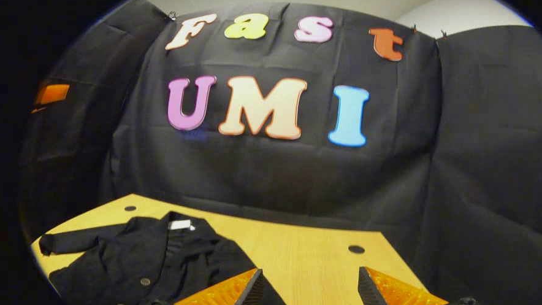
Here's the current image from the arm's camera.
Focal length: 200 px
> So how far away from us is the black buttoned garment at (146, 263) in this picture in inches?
13.0 inches.
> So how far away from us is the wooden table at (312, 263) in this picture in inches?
15.6 inches.
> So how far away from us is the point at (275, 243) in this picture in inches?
19.6 inches.
